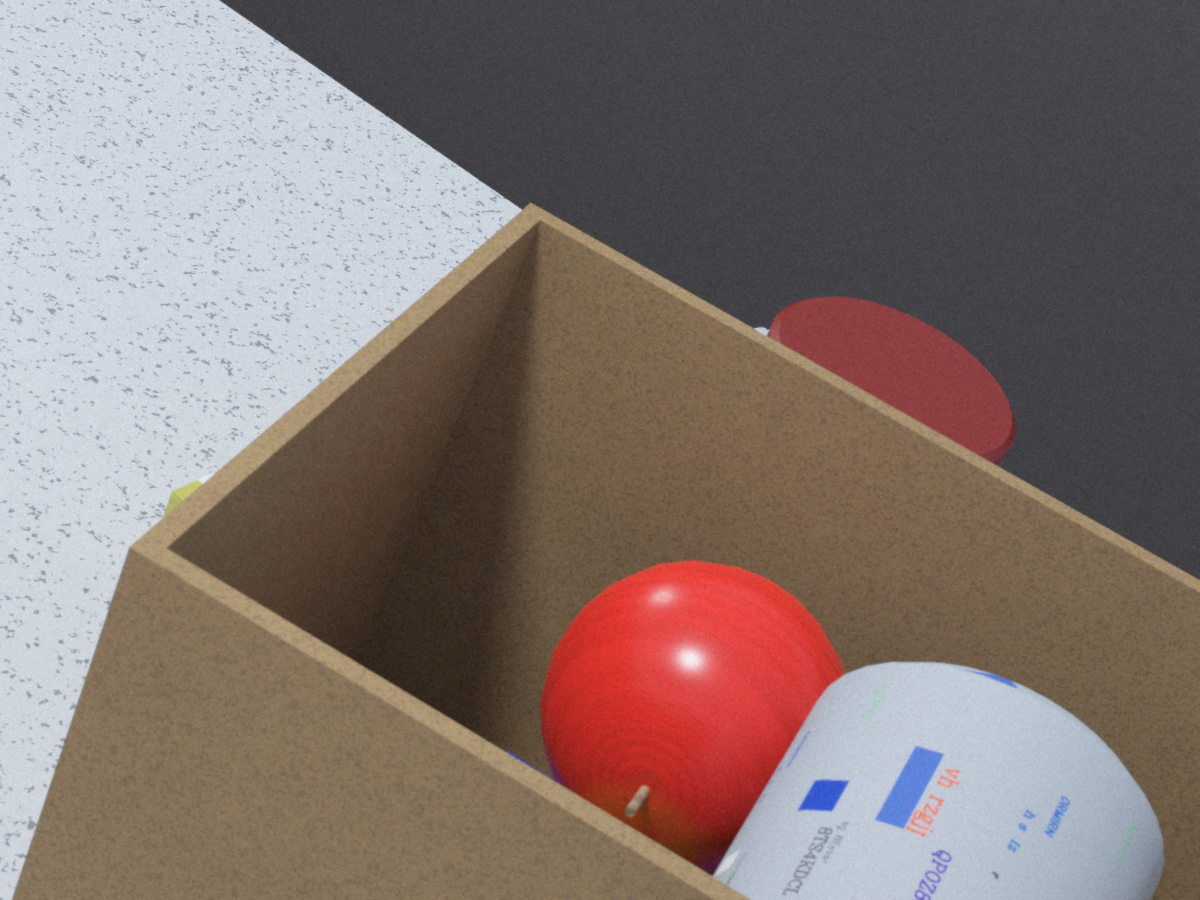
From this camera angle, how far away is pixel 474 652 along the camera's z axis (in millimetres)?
732

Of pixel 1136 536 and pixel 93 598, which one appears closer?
pixel 93 598

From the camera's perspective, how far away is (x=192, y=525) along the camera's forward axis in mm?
514

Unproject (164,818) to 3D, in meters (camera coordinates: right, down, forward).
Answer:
(-0.092, 0.078, 0.530)

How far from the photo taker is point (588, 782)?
608mm

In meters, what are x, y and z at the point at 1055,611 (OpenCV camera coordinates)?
(0.118, 0.042, 0.652)

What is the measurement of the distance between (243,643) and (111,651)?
0.108 feet

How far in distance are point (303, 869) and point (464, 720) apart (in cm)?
22.4

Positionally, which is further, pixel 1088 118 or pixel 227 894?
pixel 1088 118

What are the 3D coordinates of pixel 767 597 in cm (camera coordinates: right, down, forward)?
(4.1, 3.6, 61.4)

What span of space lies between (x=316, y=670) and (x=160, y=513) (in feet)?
0.98

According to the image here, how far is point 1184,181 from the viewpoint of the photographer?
1150 mm

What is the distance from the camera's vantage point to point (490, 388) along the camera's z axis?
69.0cm

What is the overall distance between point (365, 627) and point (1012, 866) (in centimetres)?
26.5

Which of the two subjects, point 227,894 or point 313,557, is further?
point 313,557

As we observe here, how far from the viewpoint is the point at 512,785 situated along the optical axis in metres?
0.49

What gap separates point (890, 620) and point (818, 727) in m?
0.11

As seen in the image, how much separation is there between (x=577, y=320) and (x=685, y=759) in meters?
0.13

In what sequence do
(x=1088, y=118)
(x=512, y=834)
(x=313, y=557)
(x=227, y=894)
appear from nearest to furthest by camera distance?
(x=512, y=834)
(x=227, y=894)
(x=313, y=557)
(x=1088, y=118)

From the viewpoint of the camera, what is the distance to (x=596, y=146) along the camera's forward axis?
131.2cm

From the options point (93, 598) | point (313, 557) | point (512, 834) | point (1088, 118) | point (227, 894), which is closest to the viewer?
point (512, 834)

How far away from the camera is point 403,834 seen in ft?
1.66

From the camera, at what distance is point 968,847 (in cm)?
52.1
